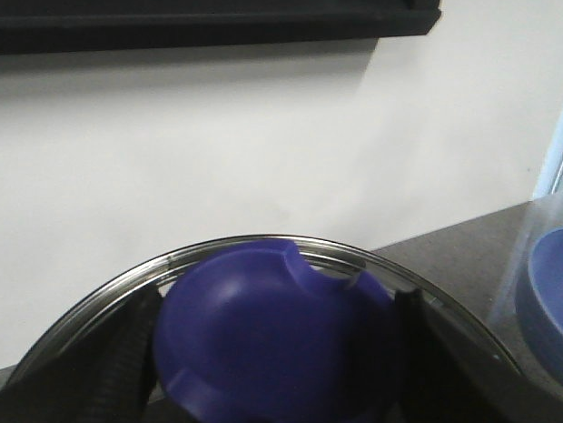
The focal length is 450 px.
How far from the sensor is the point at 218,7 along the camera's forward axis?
310 mm

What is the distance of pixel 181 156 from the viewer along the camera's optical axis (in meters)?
0.418

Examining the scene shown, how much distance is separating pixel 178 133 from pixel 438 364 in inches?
13.78

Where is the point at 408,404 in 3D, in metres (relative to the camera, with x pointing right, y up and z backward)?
(0.030, -0.046, -0.110)

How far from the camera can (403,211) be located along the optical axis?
0.629 meters

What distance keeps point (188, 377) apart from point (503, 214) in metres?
0.756

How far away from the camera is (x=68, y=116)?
35.4cm

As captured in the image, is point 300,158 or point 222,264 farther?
point 300,158

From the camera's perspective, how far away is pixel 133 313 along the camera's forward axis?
3.96 inches

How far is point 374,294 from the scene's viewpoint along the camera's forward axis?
118 millimetres

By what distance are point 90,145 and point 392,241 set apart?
43.7 centimetres

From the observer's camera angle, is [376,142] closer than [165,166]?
No

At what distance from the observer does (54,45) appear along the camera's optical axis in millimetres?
272

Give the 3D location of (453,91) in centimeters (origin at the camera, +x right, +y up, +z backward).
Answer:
(21.5, 15.0, -55.7)

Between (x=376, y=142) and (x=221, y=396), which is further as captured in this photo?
(x=376, y=142)

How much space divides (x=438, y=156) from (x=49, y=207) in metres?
0.471

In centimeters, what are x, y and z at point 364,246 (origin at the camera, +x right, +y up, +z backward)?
(11.6, -4.8, -62.6)

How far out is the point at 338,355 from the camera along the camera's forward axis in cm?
11.0

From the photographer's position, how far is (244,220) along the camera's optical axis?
0.494 metres

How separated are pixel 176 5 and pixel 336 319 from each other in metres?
0.258

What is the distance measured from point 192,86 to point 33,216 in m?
0.173

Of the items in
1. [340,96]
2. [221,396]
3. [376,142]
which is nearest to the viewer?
[221,396]

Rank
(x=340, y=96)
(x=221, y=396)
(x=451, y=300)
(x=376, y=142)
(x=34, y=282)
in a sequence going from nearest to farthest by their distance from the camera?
1. (x=221, y=396)
2. (x=451, y=300)
3. (x=34, y=282)
4. (x=340, y=96)
5. (x=376, y=142)
